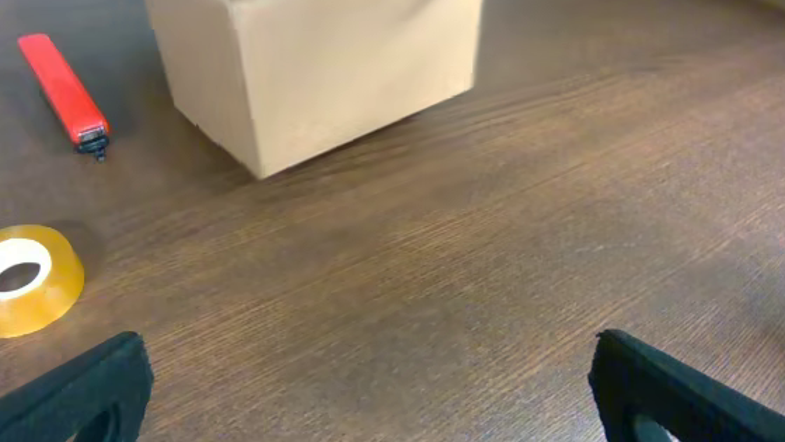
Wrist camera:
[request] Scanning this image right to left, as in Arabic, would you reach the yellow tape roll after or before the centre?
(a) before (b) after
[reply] b
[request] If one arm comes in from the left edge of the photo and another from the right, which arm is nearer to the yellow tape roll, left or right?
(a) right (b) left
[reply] b
